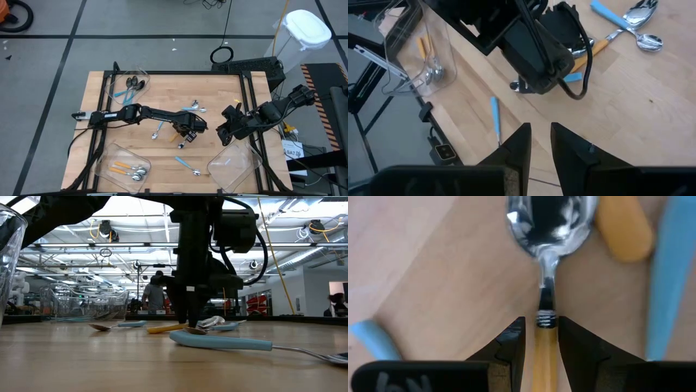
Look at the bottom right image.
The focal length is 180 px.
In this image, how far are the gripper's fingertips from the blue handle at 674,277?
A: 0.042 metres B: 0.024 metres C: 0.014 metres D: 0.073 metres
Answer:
D
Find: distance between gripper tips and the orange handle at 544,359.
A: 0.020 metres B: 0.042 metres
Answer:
A
